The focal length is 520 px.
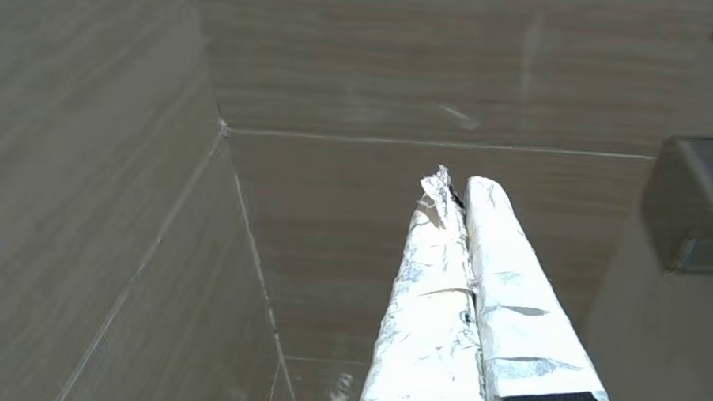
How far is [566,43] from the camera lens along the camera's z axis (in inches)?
12.56

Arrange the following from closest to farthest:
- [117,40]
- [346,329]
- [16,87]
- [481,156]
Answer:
[16,87] < [117,40] < [481,156] < [346,329]

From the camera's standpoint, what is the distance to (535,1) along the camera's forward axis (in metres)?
0.30

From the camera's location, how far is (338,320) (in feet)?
1.72

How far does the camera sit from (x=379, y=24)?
32.5 cm

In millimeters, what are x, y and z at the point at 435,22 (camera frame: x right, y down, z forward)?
(50, -110, 320)

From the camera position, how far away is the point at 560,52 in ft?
1.06

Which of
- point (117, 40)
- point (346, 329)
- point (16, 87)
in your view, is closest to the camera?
point (16, 87)

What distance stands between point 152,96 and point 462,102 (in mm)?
196

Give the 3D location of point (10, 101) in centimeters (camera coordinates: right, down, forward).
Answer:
(-13.3, -3.8, 21.6)

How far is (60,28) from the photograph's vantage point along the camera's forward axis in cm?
24.2

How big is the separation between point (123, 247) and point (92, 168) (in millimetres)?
53

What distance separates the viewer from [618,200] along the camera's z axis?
38.7cm

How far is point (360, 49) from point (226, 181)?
0.493 feet

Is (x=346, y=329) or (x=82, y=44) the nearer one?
(x=82, y=44)

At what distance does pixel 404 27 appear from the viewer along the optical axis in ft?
1.06

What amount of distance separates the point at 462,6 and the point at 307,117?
0.429ft

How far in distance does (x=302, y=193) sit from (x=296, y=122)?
6.6cm

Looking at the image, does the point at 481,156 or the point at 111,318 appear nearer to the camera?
the point at 111,318

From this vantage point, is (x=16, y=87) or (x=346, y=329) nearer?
(x=16, y=87)

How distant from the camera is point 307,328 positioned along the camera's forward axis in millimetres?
540

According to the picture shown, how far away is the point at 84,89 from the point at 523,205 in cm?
30.4

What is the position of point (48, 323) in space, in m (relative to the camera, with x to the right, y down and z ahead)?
(-0.137, 0.055, 0.242)
